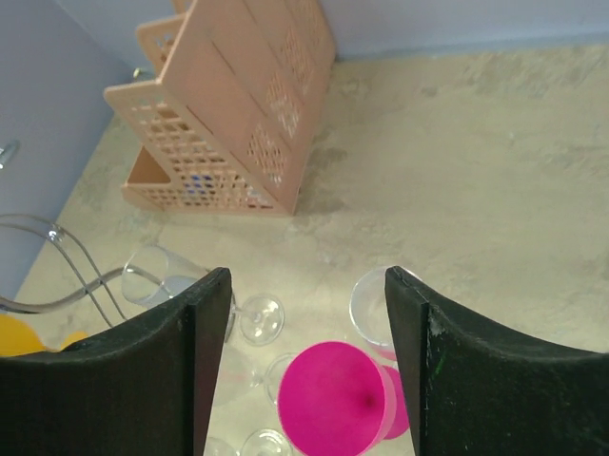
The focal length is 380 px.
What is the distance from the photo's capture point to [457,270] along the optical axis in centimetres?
43.0

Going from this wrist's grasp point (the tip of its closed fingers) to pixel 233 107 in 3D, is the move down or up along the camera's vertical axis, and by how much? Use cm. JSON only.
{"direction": "up", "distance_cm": 15.3}

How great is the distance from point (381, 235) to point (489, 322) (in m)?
0.397

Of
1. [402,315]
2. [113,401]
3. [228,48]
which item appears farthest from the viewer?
[228,48]

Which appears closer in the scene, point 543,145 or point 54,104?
point 543,145

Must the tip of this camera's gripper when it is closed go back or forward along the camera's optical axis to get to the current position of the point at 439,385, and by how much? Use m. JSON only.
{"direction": "back", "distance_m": 0.062}

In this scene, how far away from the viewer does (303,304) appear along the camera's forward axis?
19.14 inches

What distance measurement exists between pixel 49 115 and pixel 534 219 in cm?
89.9

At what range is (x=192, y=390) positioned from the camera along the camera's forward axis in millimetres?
101

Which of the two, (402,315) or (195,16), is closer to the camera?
(402,315)

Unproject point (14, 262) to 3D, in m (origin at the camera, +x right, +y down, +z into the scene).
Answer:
(-0.598, 0.060, 0.745)

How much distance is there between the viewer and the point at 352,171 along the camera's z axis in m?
0.538

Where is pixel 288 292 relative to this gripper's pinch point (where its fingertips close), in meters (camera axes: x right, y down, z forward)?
(-0.028, 0.063, 0.352)

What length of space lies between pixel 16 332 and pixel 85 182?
1.247 feet

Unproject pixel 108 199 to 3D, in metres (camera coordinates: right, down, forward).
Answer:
(-0.398, -0.067, 0.731)

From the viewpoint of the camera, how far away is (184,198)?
0.574 m

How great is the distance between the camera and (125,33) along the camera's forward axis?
786 mm

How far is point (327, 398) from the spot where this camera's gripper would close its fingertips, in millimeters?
225

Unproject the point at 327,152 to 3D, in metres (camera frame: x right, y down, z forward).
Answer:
(0.026, -0.122, 0.568)

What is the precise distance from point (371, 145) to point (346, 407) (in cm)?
35.3

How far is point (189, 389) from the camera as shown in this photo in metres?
0.098

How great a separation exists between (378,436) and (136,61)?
0.934 m

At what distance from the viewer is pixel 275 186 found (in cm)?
49.9

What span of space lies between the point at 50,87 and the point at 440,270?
0.838 m

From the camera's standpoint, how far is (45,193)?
77.9cm

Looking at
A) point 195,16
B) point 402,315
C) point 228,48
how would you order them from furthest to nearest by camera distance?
point 228,48 > point 195,16 > point 402,315

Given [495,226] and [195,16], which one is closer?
[195,16]
